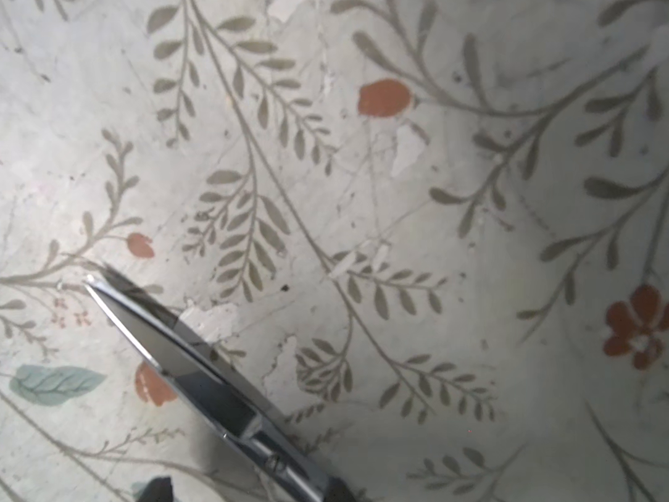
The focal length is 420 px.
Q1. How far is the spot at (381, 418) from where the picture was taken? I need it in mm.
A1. 109 millimetres

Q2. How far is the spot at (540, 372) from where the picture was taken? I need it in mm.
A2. 113 millimetres

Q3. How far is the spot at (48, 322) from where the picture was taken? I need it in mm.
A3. 87 millimetres

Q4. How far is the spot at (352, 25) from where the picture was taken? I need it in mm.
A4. 87 millimetres

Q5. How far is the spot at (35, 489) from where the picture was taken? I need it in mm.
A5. 96 millimetres

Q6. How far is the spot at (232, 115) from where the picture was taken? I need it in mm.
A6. 86 millimetres

